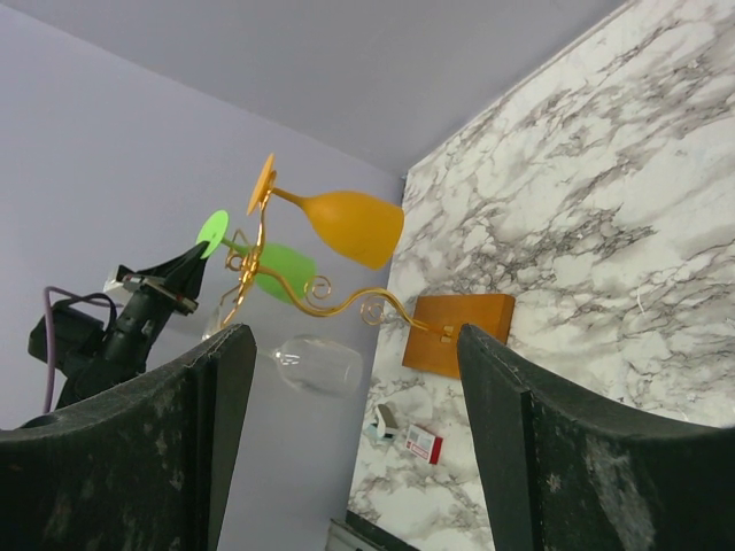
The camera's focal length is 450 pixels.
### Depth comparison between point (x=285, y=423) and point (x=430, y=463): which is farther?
Point (x=285, y=423).

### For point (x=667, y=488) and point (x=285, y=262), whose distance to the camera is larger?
Point (x=285, y=262).

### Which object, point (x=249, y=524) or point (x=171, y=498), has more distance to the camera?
Point (x=249, y=524).

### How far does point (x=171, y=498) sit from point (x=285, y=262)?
About 49.1 cm.

